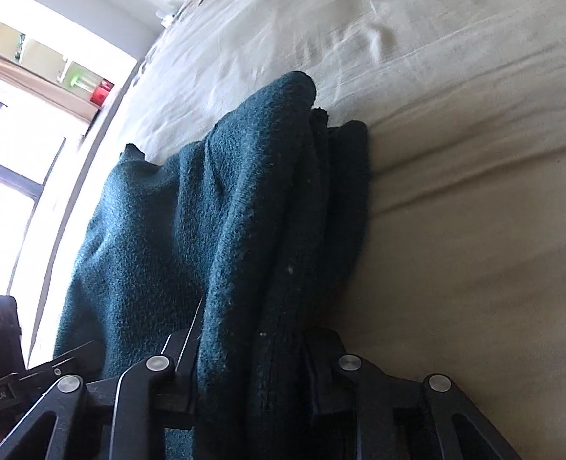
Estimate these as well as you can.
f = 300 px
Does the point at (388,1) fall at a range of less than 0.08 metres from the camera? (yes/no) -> No.
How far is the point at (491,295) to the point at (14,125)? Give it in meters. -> From the point at (491,295) to the point at (14,125) it is 3.17 metres.
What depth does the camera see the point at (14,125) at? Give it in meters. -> The range from the camera to the point at (14,125) is 1.80 metres.
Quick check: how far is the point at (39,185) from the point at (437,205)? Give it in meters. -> The Euclidean distance from the point at (39,185) to the point at (437,205) measures 2.89 metres.
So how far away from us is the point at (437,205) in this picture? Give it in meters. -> From the lens, the point at (437,205) is about 0.12 metres away.
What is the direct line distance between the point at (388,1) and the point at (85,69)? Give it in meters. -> Between the point at (388,1) and the point at (85,69), the distance is 2.70 metres.
